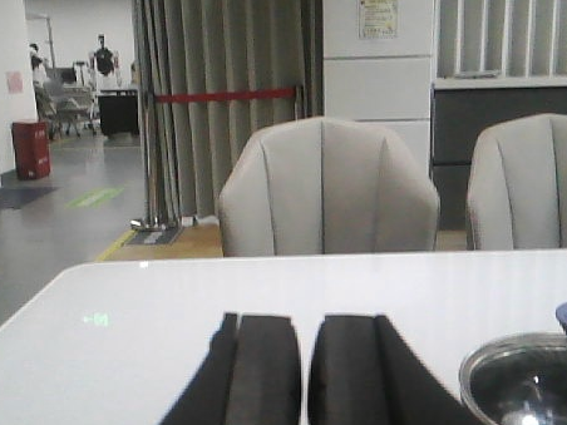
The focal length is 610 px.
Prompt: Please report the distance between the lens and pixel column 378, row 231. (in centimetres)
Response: 135.6 cm

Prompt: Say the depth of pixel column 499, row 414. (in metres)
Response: 0.356 m

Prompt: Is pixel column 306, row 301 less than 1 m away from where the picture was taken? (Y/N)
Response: Y

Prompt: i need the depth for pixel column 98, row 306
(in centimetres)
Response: 77.2 cm

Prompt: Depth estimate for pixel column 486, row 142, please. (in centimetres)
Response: 135.4 cm

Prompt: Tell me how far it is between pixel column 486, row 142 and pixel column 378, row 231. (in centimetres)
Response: 31.1 cm

